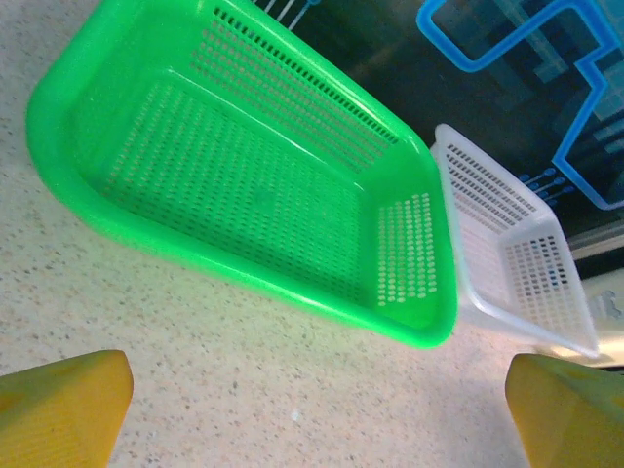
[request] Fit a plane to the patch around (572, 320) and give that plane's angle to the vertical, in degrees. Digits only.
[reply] 13
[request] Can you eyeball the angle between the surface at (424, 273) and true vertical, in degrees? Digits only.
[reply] 8
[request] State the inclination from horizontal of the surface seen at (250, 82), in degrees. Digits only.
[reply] 81
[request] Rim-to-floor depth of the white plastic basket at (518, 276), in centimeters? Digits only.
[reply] 9.8
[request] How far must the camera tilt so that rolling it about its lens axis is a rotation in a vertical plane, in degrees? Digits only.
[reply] 44
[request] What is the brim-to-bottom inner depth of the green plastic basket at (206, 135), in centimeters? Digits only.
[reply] 9.1
